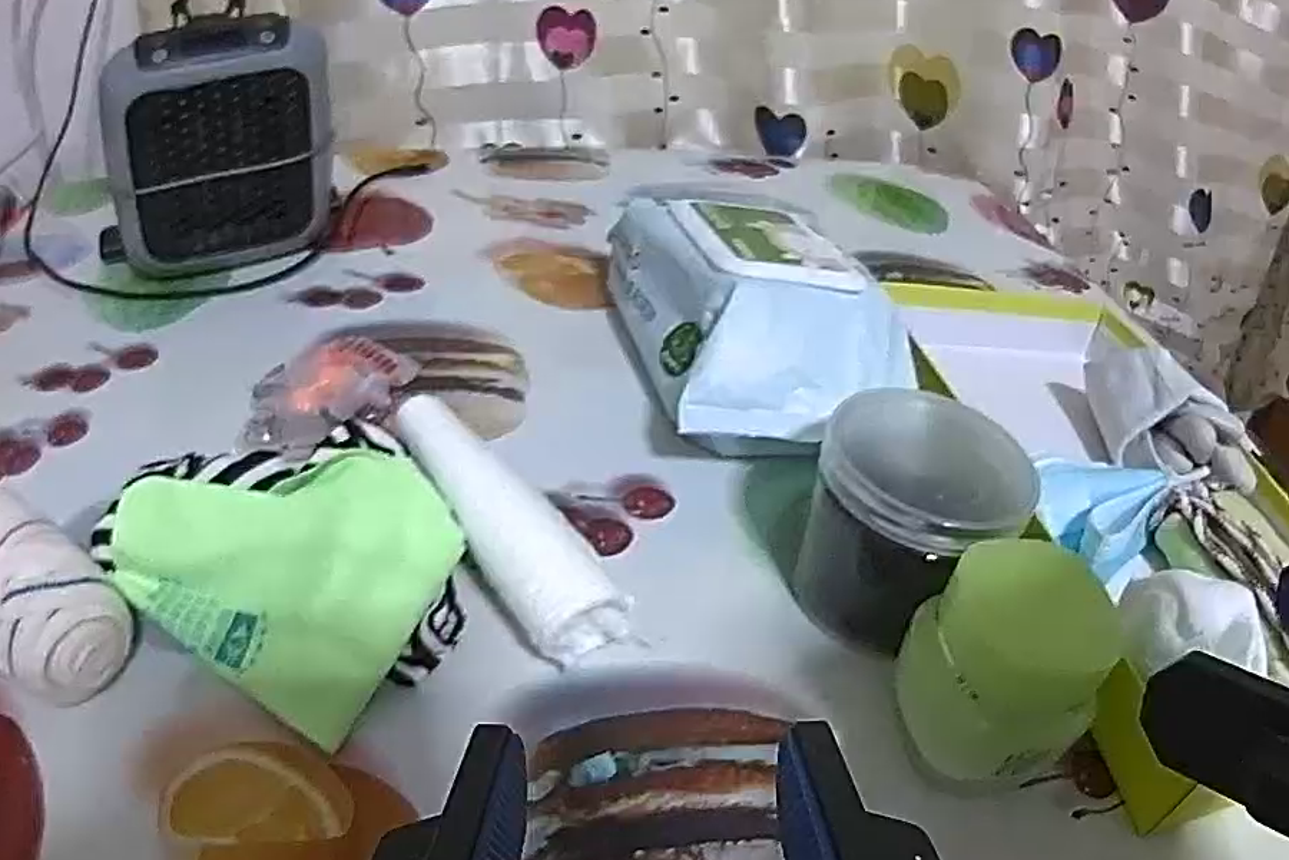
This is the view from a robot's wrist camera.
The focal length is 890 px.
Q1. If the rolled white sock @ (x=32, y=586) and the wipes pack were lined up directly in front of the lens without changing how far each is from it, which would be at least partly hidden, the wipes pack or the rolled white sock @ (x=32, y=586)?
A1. the wipes pack

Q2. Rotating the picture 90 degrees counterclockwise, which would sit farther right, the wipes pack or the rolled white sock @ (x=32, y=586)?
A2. the rolled white sock

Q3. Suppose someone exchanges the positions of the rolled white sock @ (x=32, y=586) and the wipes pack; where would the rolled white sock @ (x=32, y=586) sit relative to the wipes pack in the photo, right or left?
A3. right

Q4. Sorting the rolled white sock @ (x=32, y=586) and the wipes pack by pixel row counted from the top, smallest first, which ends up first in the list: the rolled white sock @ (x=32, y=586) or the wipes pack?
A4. the wipes pack

